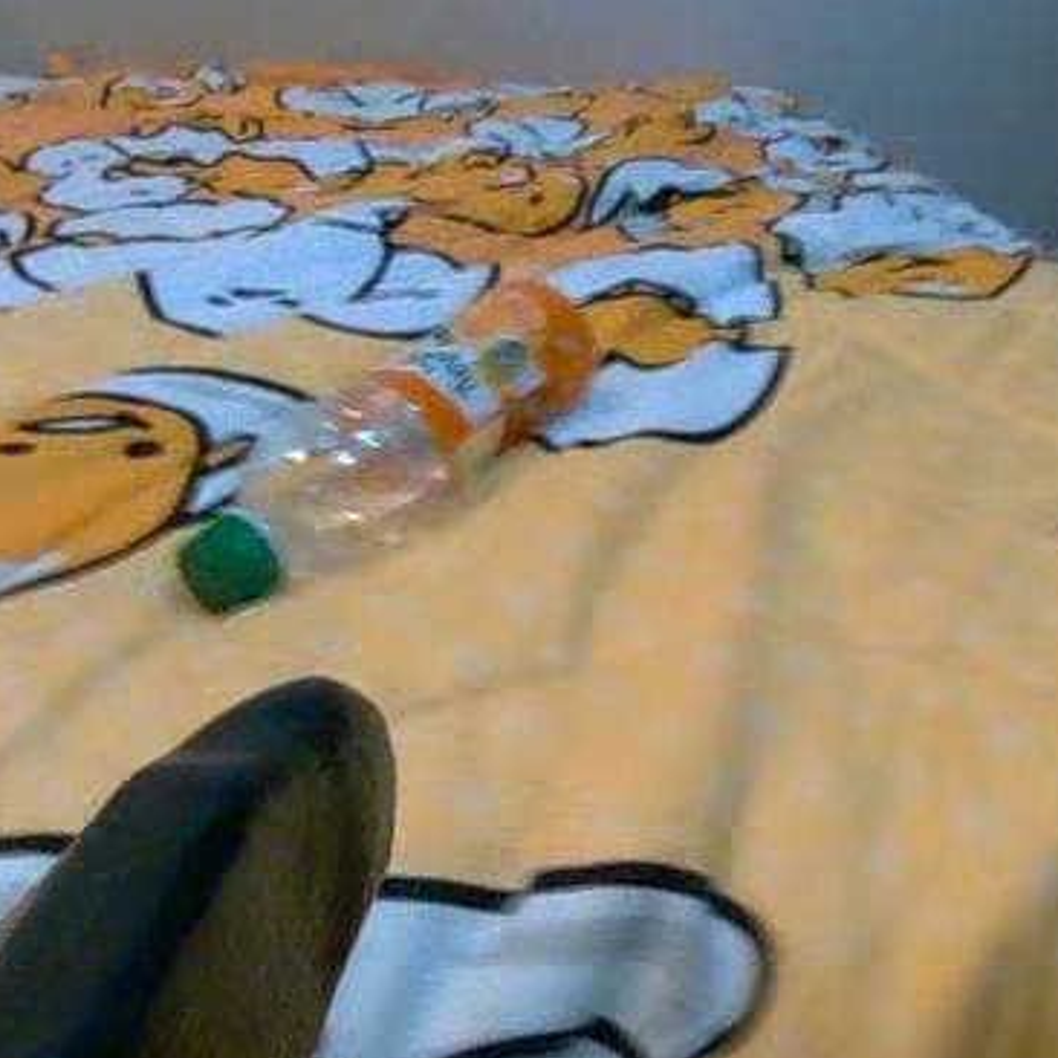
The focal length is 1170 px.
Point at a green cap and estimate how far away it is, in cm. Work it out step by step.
Location: (226, 562)
Edges: (189, 582), (270, 542)
Size in the image = sqrt((270 - 189)**2 + (582 - 542)**2) = 90 px
Actual size ~ 2.6 cm
Depth = focal length * actual size / size in the image = 1170 * 2.6 / 90 = 33.8 cm
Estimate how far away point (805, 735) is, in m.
0.322
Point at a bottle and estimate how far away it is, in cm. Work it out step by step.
Location: (359, 461)
Edges: (346, 389), (422, 512)
Size in the image = sqrt((422 - 346)**2 + (512 - 389)**2) = 145 px
Actual size ~ 5.1 cm
Depth = focal length * actual size / size in the image = 1170 * 5.1 / 145 = 41.2 cm
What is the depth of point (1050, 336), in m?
0.557
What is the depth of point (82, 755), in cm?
30.4
